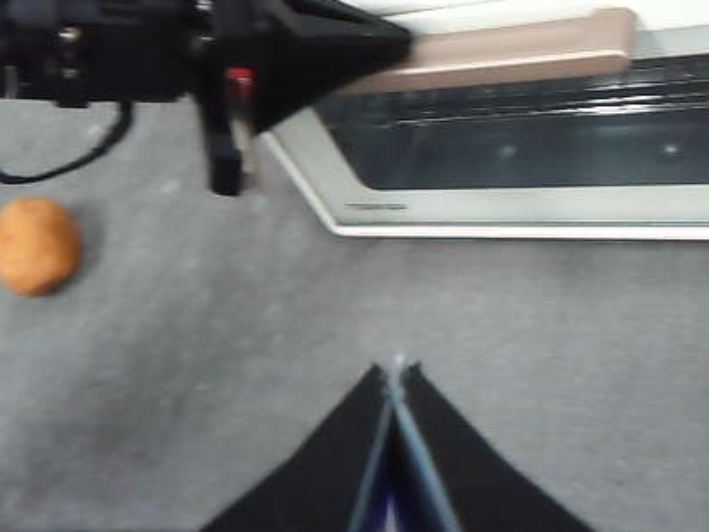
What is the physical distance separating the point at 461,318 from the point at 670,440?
139mm

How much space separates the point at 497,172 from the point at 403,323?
0.381ft

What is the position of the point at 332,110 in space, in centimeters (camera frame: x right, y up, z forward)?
(-1.2, 8.5, 43.3)

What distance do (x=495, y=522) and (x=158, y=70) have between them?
0.271 meters

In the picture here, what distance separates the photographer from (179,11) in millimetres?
306

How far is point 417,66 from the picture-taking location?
34.1 cm

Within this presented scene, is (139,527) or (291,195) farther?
(291,195)

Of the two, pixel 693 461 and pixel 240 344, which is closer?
pixel 693 461

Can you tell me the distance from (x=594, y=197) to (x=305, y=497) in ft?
1.219

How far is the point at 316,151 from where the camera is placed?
1.521 ft

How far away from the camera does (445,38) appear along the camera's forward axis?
0.345 m

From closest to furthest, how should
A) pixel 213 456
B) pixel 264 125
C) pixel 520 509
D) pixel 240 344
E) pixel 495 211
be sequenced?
pixel 520 509 < pixel 264 125 < pixel 495 211 < pixel 213 456 < pixel 240 344

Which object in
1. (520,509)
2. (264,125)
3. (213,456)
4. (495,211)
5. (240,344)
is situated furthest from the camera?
(240,344)

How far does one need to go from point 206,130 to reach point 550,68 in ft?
0.473

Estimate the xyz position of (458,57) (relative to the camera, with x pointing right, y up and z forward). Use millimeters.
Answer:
(44, 89, 334)

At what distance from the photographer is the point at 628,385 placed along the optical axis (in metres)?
0.420

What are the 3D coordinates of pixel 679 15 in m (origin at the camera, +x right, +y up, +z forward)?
(0.130, 0.101, 0.310)

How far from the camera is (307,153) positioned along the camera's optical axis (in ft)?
1.528

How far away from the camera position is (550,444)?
1.373 feet

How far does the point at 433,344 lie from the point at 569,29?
0.220 meters

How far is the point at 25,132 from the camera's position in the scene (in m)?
0.796

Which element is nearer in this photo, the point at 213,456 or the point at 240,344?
the point at 213,456

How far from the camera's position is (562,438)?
0.417 metres
